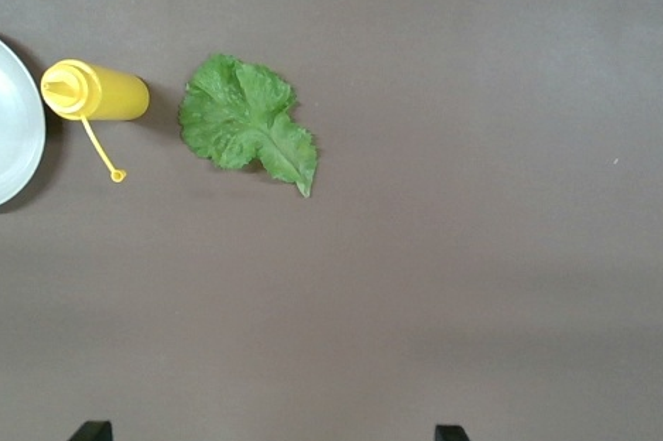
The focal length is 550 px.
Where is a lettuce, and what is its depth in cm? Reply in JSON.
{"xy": [236, 122], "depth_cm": 57.0}
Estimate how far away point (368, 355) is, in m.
0.639
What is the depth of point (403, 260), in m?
0.613
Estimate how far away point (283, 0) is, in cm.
55.5
